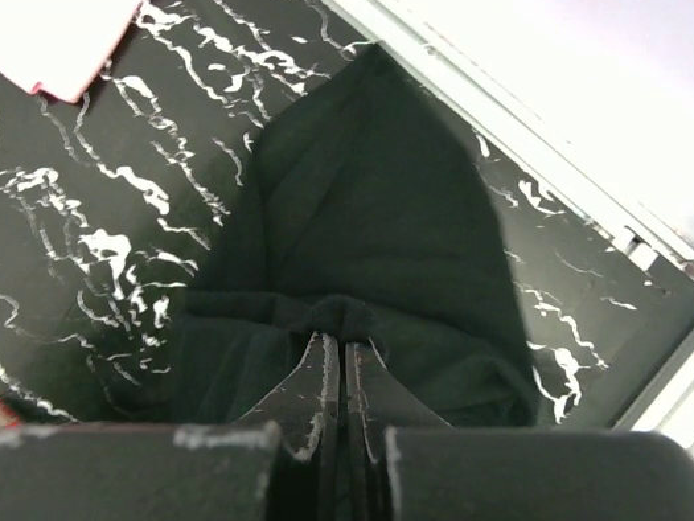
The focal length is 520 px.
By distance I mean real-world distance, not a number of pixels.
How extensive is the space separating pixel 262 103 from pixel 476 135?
0.170m

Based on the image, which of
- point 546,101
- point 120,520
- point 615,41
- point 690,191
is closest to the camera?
point 120,520

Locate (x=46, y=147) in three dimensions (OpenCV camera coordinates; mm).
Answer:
(-236, -89, 408)

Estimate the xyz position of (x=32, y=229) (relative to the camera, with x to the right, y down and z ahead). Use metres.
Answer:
(-0.245, -0.024, 0.401)

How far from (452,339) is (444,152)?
0.478ft

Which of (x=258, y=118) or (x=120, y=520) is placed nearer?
(x=120, y=520)

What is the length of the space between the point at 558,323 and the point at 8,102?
0.465 metres

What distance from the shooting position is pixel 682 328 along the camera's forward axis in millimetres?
400

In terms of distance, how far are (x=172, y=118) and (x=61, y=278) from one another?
5.94 inches

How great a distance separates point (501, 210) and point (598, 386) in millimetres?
153

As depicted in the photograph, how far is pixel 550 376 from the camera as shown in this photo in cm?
38.8

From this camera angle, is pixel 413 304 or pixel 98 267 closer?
pixel 413 304

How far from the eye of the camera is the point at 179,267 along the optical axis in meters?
0.398

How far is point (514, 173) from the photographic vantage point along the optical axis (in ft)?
1.327

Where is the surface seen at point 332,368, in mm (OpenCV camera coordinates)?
(-3, 23, 111)

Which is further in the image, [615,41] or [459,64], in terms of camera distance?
[459,64]

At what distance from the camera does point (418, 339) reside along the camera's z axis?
0.349 metres

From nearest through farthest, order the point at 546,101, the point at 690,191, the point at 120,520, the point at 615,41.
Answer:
the point at 120,520 < the point at 615,41 < the point at 690,191 < the point at 546,101

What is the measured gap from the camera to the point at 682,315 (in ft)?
1.315

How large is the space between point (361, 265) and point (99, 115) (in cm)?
23.9

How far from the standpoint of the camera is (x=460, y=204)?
39.4 cm

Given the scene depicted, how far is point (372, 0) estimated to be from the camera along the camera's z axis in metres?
0.452

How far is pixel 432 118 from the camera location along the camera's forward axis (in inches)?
16.05
